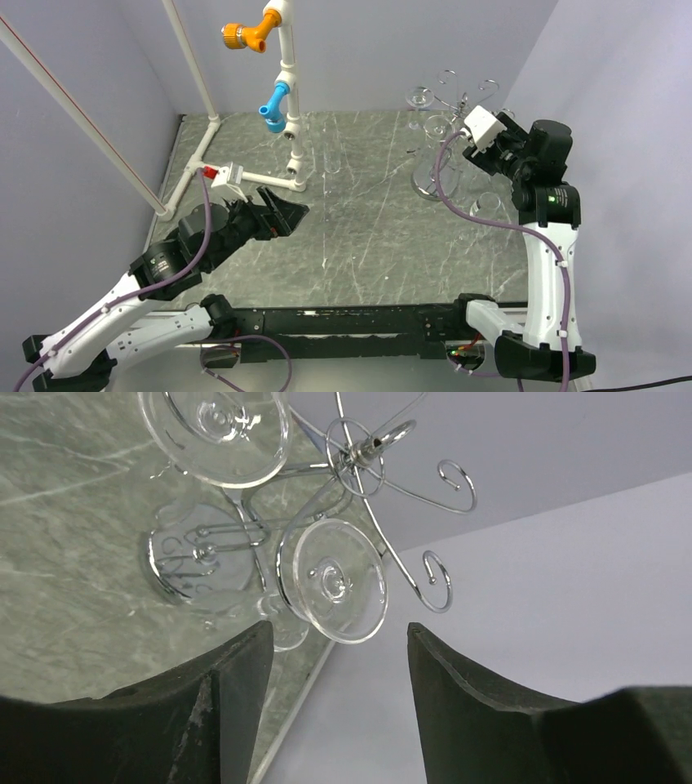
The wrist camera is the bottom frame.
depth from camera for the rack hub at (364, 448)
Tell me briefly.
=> 234mm or so.
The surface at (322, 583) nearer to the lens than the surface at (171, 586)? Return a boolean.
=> true
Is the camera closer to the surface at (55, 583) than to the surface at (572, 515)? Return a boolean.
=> true
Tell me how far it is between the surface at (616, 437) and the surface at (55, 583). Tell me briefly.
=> Roughly 683mm.
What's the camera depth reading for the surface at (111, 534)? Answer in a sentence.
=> It's roughly 416mm from the lens.
